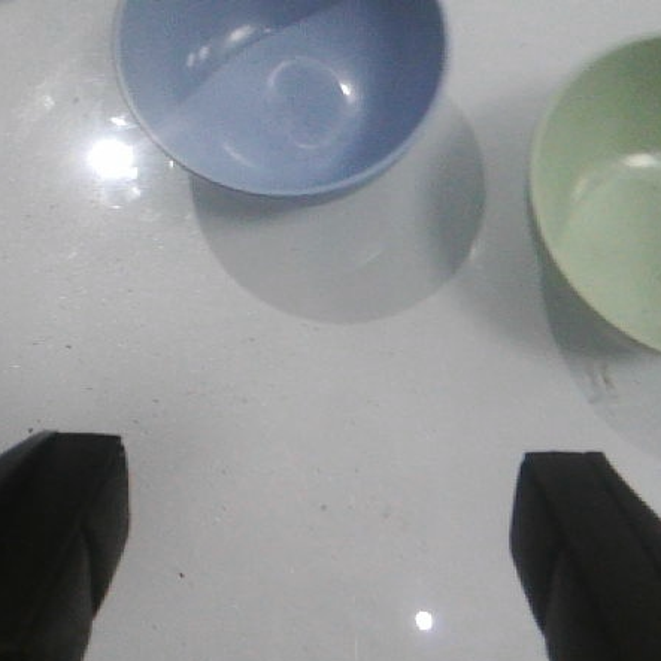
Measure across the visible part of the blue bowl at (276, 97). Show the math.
Real size ≈ 12.2 cm
Opposite edges: (127, 98), (433, 98)
Size in the image = 433 - 127 = 306 px
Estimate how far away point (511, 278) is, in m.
0.332
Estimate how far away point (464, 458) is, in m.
0.313
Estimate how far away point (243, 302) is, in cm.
32.8
